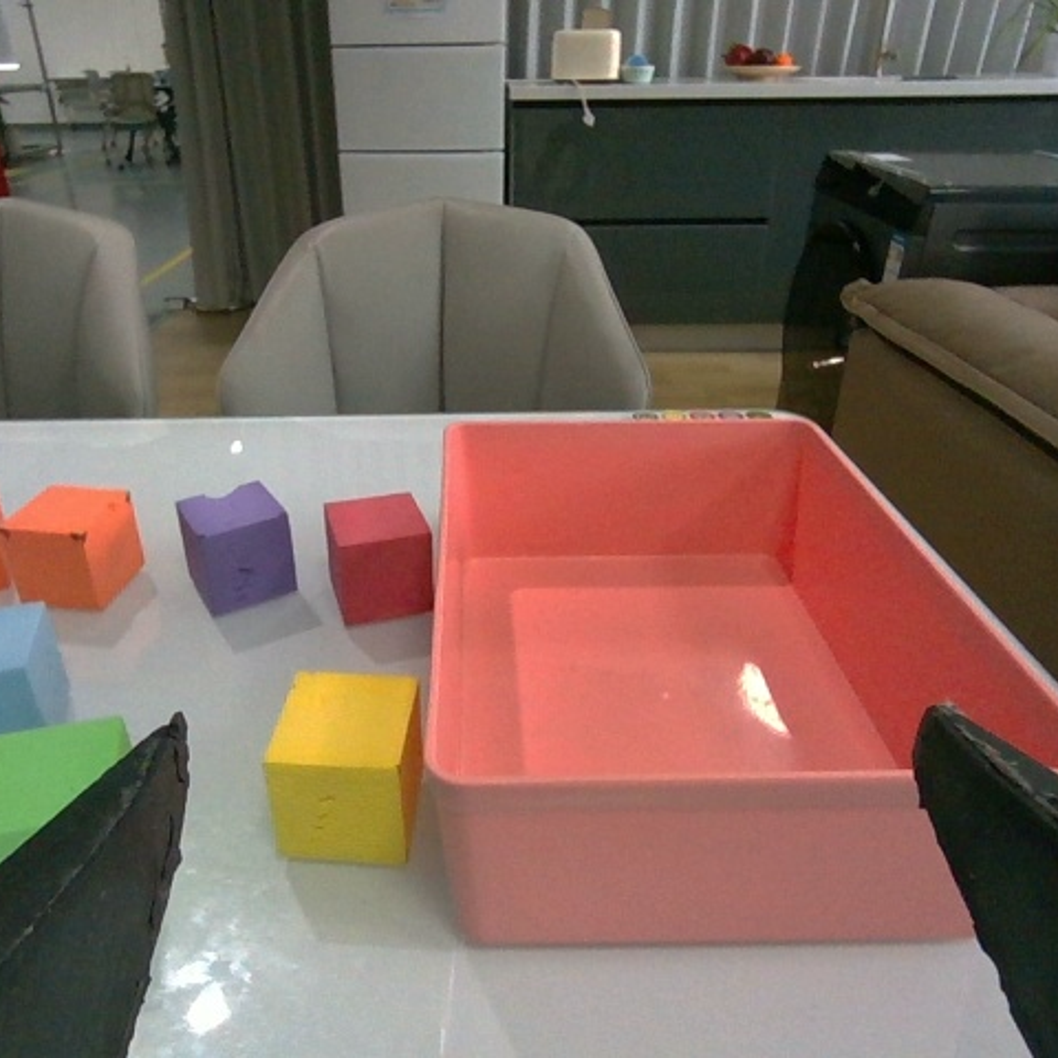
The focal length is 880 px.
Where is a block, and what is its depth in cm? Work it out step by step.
Location: (342, 765)
Edge pixels: (342, 673), (342, 860)
Span in pixels = 860 - 673 = 187 px
Real span ≈ 8.6 cm
Depth = focal length * real span / span in pixels = 880 * 8.6 / 187 = 40.5 cm
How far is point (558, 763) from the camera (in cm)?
46.1
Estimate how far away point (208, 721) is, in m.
0.497
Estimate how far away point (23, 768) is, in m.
0.372
